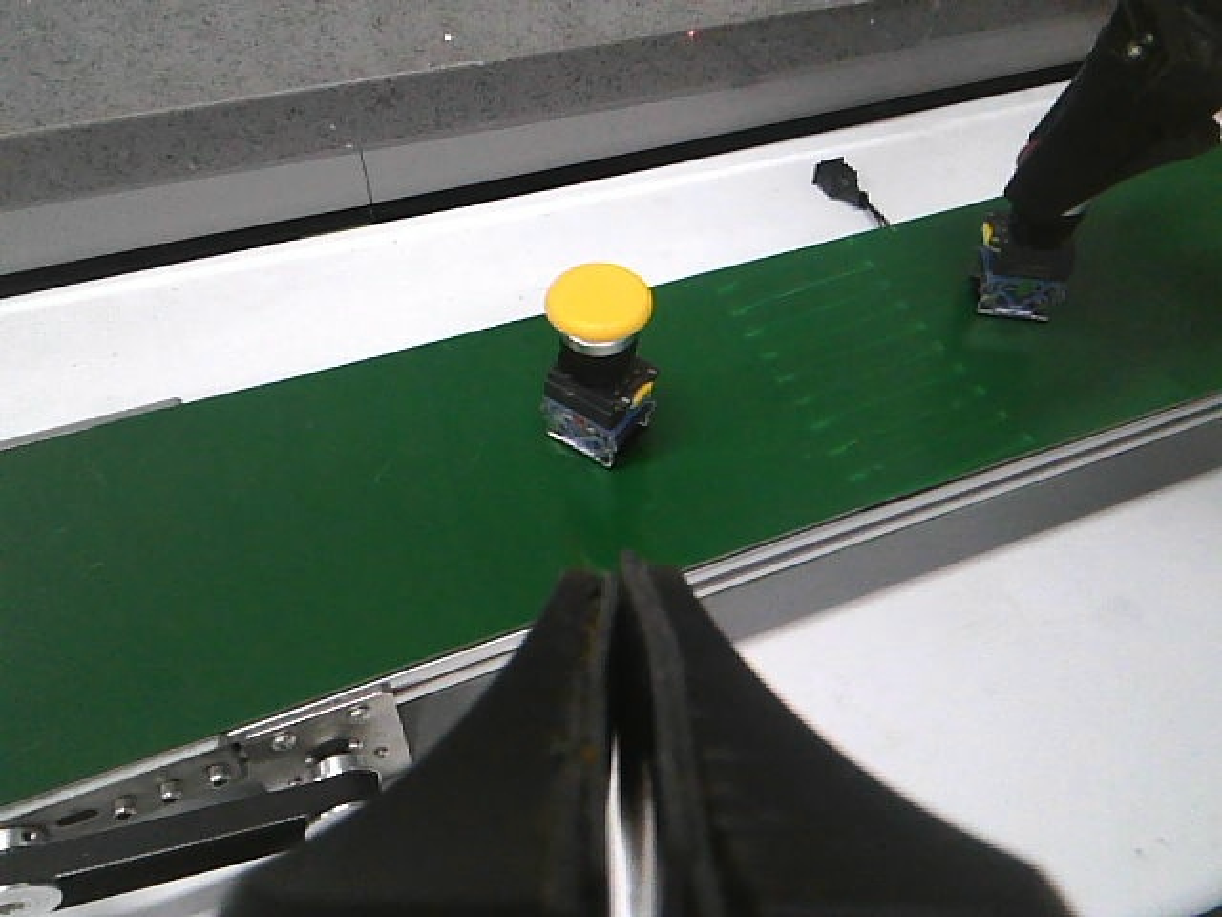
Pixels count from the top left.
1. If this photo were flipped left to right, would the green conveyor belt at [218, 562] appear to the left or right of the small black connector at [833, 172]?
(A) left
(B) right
(B)
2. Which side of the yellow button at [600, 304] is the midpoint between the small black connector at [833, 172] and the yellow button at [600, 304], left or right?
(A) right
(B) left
(A)
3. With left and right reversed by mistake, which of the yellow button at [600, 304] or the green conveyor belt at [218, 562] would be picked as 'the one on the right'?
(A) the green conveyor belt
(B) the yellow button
(A)
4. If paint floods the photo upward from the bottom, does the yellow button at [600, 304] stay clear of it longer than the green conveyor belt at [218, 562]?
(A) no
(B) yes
(B)
